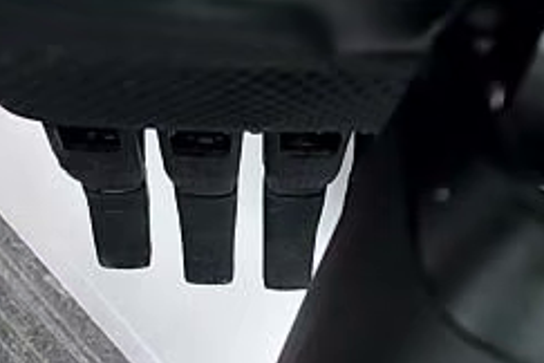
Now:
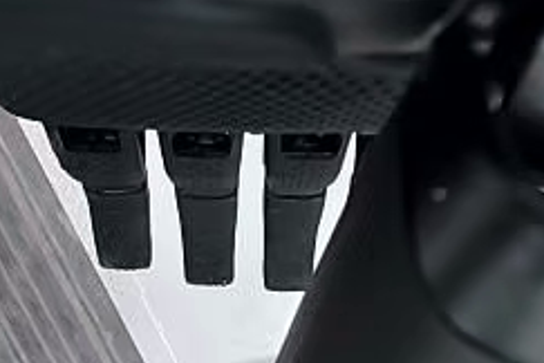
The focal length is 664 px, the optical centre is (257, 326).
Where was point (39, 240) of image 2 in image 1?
[34, 310]
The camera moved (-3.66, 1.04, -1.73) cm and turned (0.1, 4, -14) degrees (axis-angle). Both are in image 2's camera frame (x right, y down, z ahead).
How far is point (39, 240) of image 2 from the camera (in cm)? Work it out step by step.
Match in image 1: (34, 310)
Lens distortion: small
Corrected for the turn = (34, 310) rotated by (-0.1, -4, 14) degrees = (-8, 250)
Parallax in x = -8 - 39 = -47 px
Pixels from centre = -8 - 257 = -265 px
Depth = (focal length * move right - pixels from centre * move ahead) / parallax = (664 * (-3.66) - (-265) * (-1.73)) / (-47) = (-2430.24 - 458.45) / (-47) = -2888.69 / (-47) = 61.5 cm
